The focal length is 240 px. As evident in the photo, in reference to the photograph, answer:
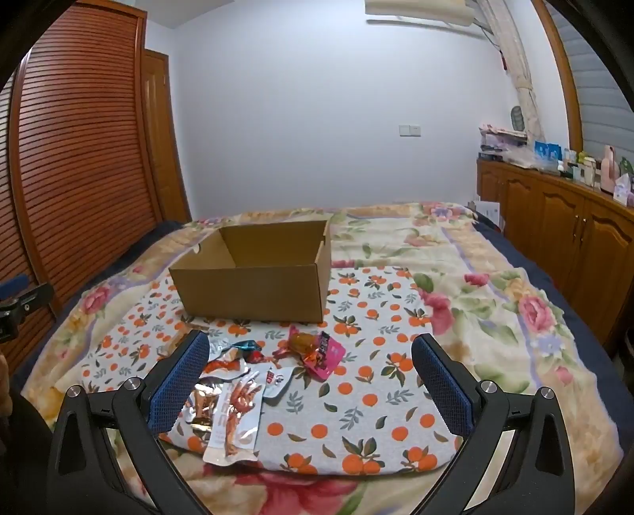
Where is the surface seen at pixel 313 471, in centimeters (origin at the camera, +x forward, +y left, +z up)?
(20.3, -0.4, -23.8)

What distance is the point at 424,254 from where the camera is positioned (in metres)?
0.684

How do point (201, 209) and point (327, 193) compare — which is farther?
point (201, 209)

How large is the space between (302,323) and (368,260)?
12.78 inches

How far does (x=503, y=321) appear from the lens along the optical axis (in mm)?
381

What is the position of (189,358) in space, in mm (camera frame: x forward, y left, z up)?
(88, 51, -41)

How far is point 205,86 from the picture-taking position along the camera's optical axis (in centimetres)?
154.7

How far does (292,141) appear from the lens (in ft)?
5.713

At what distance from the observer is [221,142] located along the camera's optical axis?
1.786 m

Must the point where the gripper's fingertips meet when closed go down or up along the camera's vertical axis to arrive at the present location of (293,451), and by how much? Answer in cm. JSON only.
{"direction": "down", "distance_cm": 19.1}

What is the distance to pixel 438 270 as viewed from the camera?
0.585 metres

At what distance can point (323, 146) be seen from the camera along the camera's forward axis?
173.5 cm

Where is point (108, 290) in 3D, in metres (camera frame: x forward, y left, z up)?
(0.544, 0.606, -0.084)

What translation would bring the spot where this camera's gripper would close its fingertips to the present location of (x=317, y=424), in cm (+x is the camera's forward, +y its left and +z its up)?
(13.4, -0.8, -17.0)

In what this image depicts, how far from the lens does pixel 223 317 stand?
1.564 feet

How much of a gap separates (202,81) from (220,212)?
1.248 metres

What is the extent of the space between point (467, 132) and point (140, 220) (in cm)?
229.3

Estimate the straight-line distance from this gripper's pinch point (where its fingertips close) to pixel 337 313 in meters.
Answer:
0.346

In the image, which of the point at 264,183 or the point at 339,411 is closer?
the point at 339,411

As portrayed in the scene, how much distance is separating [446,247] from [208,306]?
2.340 ft

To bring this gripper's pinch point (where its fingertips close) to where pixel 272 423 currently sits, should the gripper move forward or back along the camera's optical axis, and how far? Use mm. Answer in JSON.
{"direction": "forward", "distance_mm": 139}

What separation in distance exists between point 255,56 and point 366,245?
183.6cm

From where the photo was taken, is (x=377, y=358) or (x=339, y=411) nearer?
(x=339, y=411)

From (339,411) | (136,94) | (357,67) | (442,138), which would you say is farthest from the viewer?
(442,138)

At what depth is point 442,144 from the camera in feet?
5.115

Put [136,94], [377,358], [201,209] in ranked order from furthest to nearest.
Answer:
[201,209] → [136,94] → [377,358]

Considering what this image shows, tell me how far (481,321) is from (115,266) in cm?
111.5
